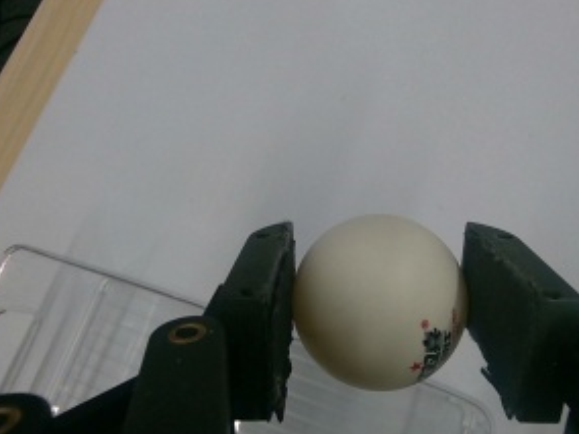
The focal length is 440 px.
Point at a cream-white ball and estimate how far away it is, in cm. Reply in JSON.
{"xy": [378, 300], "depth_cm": 7.5}
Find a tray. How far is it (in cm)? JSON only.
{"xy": [51, 327], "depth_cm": 31.1}
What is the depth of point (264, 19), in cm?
34.9
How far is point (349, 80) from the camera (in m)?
0.318
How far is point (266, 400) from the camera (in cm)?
7.4
